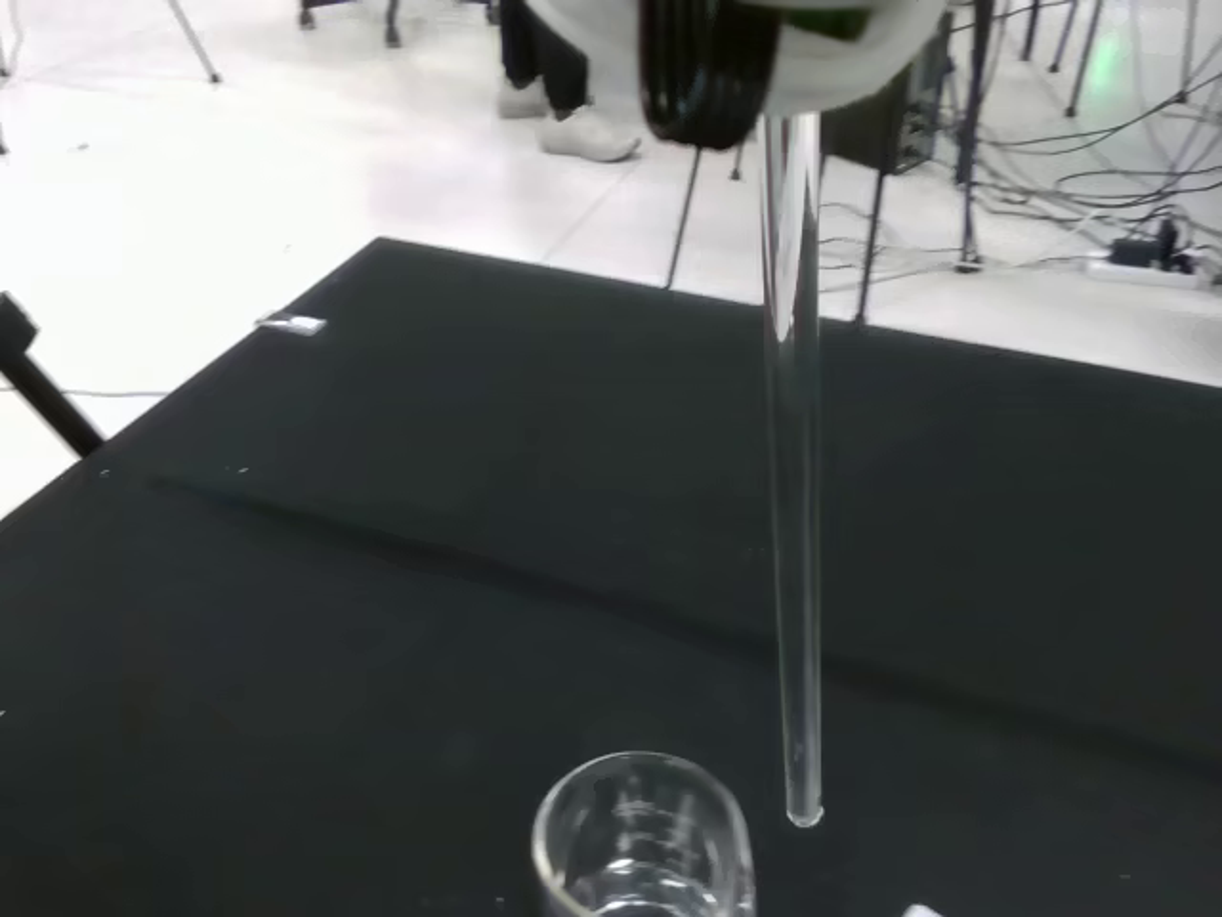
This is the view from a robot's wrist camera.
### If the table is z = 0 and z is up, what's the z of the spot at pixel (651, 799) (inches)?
3.0

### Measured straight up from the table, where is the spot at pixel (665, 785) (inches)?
3.3

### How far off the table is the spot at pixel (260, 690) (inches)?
0.0

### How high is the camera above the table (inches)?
16.2

